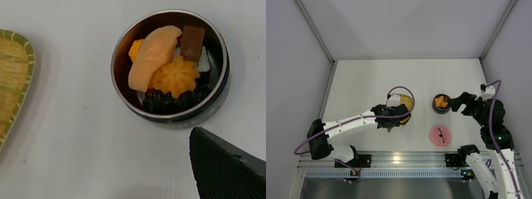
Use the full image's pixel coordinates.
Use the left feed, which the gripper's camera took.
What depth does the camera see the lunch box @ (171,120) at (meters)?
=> 0.351 m
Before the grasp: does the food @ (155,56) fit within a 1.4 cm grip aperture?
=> No
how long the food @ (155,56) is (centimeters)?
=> 7.5 cm
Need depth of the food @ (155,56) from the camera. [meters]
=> 0.368 m
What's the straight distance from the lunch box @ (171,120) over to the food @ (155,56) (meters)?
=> 0.067 m
